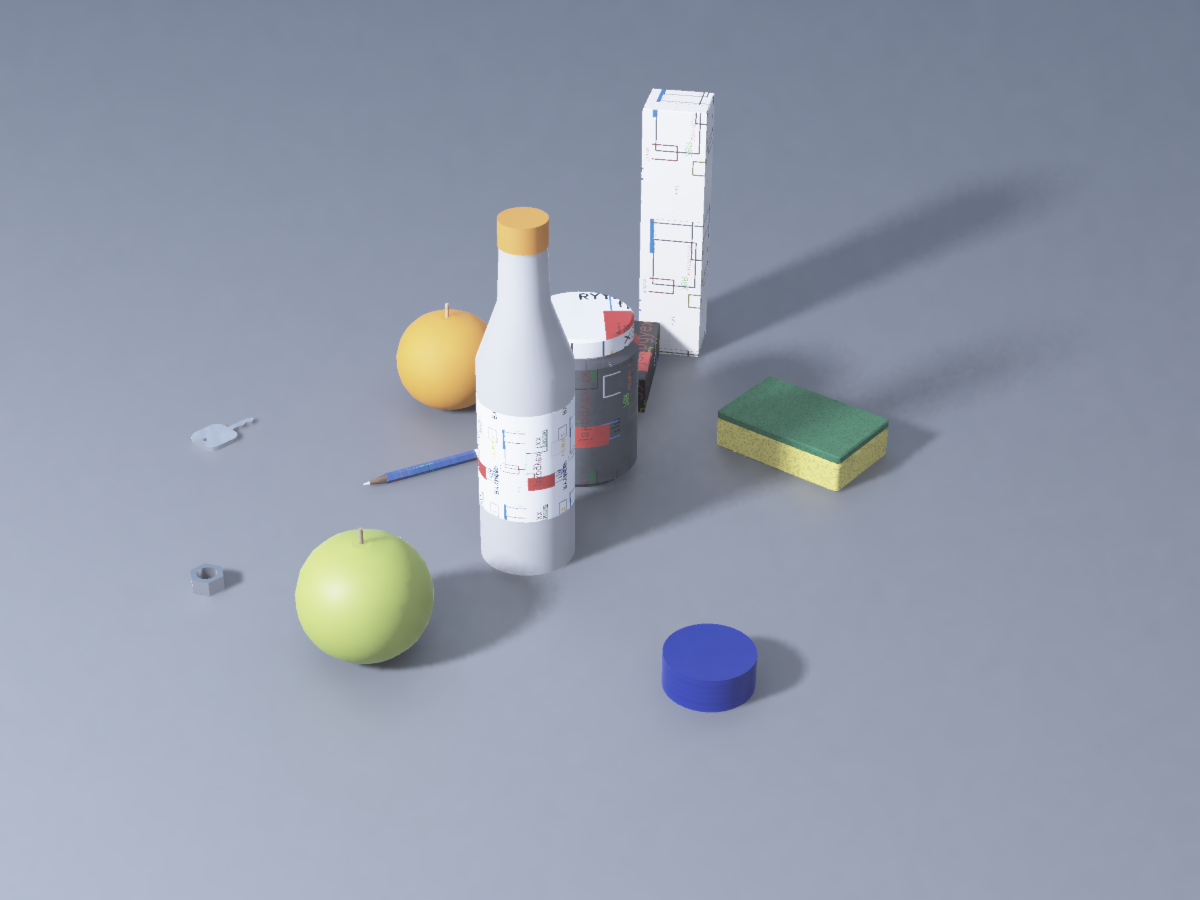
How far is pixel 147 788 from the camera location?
1064 mm

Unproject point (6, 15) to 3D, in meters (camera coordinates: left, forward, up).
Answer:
(0.640, 2.129, 0.469)

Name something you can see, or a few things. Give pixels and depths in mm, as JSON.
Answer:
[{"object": "nut", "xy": [207, 579], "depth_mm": 1213}, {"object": "cap", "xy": [709, 667], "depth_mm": 1120}]

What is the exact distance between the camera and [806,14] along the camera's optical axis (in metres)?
2.147

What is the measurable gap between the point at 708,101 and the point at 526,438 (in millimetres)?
344

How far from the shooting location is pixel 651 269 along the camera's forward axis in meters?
1.450

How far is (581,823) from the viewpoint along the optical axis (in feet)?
3.420

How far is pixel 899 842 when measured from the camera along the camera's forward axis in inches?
40.60

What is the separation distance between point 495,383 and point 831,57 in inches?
38.70

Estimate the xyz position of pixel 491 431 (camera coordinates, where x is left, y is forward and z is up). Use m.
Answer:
(0.065, 1.191, 0.011)

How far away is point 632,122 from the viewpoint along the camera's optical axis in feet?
6.164

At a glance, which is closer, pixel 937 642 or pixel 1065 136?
pixel 937 642

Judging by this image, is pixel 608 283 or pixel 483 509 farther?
pixel 608 283

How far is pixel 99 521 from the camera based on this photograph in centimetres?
128.6

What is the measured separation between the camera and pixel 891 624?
3.920 ft

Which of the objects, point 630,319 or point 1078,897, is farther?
point 630,319

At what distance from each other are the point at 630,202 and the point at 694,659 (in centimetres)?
68.3

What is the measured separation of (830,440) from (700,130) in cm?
24.2
